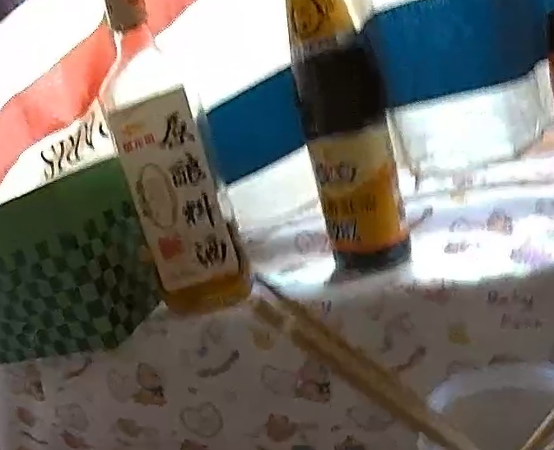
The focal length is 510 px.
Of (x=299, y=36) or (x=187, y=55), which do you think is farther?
(x=187, y=55)

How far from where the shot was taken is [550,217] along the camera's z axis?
14.09 inches

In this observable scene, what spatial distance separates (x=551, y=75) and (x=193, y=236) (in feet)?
0.913

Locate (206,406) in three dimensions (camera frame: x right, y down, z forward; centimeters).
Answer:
(-5.6, 13.7, 36.6)

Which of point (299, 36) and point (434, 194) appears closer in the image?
point (299, 36)

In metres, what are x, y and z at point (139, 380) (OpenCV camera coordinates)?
(-0.110, 0.118, 0.374)

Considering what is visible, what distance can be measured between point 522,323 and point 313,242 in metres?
0.195

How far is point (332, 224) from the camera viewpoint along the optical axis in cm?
35.1

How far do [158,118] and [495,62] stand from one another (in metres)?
0.217

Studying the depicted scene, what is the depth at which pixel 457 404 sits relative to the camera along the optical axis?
25.7 centimetres

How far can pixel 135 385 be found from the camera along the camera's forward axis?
375 mm

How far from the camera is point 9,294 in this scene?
0.365m

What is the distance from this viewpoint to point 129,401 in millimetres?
380

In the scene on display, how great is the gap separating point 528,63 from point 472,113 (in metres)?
0.062

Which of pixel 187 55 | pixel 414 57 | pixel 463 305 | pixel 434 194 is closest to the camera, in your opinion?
pixel 414 57

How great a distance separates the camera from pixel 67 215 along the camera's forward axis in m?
0.330

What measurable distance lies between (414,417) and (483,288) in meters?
0.129

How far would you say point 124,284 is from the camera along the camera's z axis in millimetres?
375

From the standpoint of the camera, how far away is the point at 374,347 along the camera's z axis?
32.2 centimetres

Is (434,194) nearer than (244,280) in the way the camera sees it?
No

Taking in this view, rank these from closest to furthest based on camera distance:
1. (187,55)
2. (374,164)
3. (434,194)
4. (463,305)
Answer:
(463,305) → (374,164) → (187,55) → (434,194)

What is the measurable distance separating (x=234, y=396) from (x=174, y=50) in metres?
0.264

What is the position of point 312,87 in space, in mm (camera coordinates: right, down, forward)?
(22, -93, 330)
